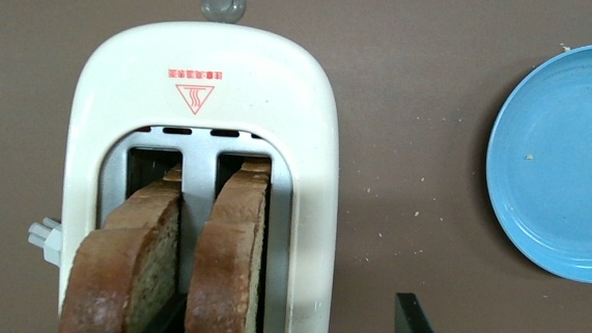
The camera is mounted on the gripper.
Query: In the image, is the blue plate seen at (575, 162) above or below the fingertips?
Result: Above
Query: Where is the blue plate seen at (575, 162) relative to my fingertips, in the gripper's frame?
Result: Right 233 millimetres, then up 39 millimetres, then forward 188 millimetres
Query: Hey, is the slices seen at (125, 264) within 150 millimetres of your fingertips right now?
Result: Yes
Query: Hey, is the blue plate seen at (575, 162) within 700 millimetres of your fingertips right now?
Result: Yes
